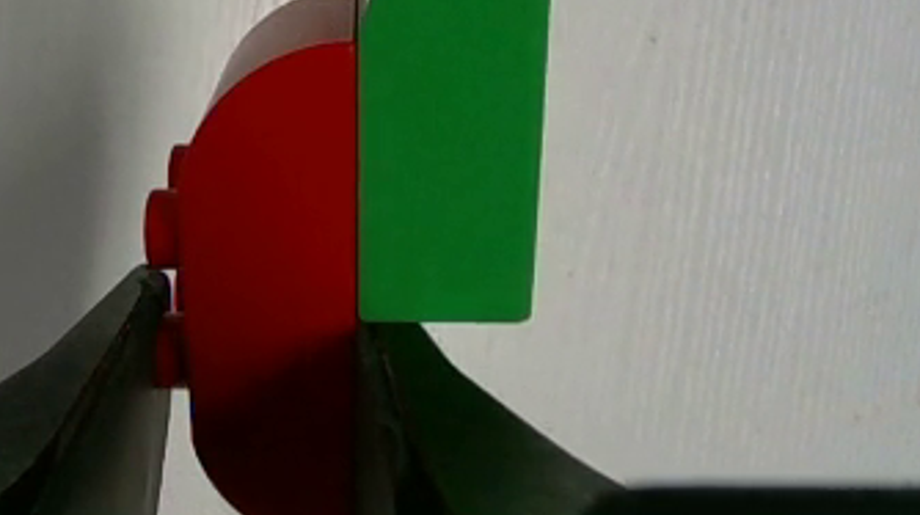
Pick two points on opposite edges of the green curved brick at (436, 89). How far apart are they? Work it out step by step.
Actual span ~ 1.8 cm
Opposite edges: (358, 85), (543, 95)
Span in the image = sqrt((543 - 358)**2 + (95 - 85)**2) = 185 px
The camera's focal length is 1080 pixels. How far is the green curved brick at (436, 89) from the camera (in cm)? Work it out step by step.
Depth = focal length * actual span / span in the image = 1080 * 1.8 / 185 = 10.5 cm
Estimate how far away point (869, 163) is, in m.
0.30
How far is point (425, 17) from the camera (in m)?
0.11
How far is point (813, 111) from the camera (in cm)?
29.3
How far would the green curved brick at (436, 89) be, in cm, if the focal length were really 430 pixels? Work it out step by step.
Depth = focal length * actual span / span in the image = 430 * 1.8 / 185 = 4.2 cm
